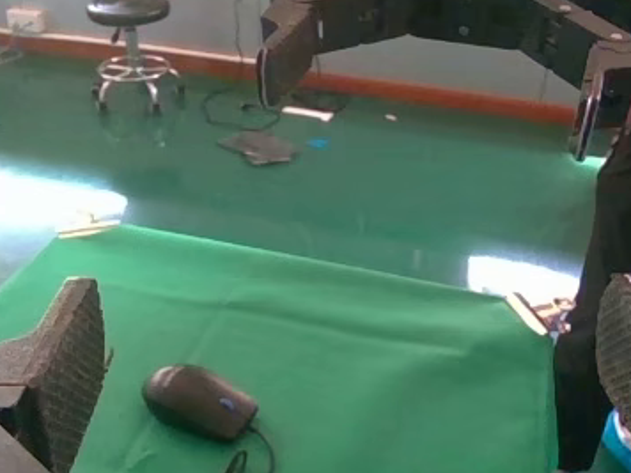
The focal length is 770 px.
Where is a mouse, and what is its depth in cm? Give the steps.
Position in the image: (197, 401)
Edges: (146, 380), (258, 425)
Size in the image = √((258 - 146)² + (425 - 380)²) = 121 px
Real size ≈ 10.7 cm
Distance = focal length × real size / size in the image = 770 × 10.7 / 121 = 68.1 cm
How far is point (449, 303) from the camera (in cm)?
85.2
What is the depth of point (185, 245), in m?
0.94
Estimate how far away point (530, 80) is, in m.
3.25
